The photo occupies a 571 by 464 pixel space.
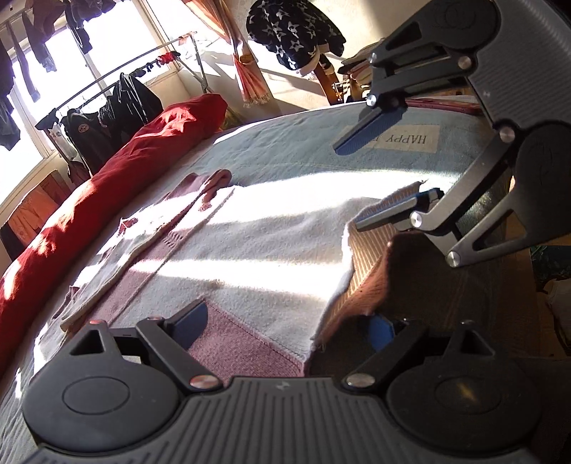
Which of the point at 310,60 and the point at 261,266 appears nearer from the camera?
the point at 261,266

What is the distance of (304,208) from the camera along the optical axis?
0.26m

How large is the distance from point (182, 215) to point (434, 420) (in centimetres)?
38.1

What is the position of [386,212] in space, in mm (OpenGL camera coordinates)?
(57, 16, -138)

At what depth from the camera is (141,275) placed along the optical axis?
0.29 metres

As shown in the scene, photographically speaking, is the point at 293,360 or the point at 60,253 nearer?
the point at 293,360

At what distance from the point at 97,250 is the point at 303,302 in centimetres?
58.0

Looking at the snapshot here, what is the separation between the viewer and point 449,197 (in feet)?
0.33

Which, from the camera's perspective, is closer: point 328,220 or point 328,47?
point 328,220

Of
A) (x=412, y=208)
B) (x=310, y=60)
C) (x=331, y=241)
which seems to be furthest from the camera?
(x=310, y=60)

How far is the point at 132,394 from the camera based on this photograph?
0.154 feet

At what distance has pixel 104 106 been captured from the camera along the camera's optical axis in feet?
5.54

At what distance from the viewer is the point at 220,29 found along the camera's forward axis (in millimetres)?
1447

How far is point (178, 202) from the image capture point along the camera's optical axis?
1.369 ft

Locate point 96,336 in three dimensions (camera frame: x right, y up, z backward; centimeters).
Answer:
(-6.8, -3.5, -7.5)

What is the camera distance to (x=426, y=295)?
0.15m

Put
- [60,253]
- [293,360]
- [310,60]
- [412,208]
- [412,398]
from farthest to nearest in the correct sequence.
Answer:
[310,60] > [60,253] > [293,360] > [412,208] > [412,398]

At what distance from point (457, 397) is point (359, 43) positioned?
157.7 centimetres

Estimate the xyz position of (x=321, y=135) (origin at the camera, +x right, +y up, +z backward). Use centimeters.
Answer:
(6.4, 17.7, -42.0)

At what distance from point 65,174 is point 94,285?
189.3cm

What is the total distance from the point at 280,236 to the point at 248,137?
1.443ft

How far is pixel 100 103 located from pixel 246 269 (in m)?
2.52

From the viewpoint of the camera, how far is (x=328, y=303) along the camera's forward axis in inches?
6.59
